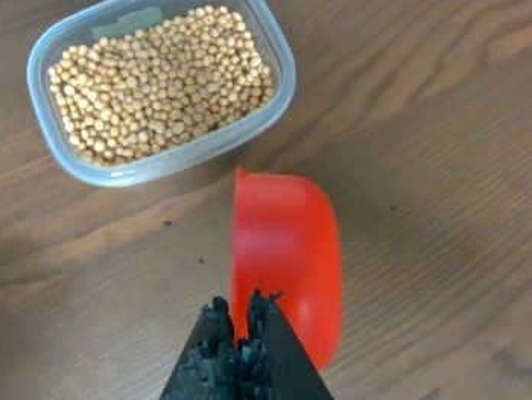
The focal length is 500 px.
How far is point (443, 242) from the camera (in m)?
0.35
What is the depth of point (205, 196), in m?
0.36
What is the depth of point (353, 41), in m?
0.39
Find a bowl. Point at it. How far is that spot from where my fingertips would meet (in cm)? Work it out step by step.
Where the fingertips would meet: at (226, 353), depth ≈ 9.5 cm
Bowl: at (136, 9), depth ≈ 32.6 cm
Ahead = object depth − fingertip depth = 32.6 − 9.5 = 23.1 cm
Right of the fingertips ≈ -6.0 cm
Down from the fingertips ≈ -14.2 cm
Straight-line distance = √(ahead² + right² + down²) = √(23.1² + (-6.0)² + (-14.2)²) = 27.8 cm
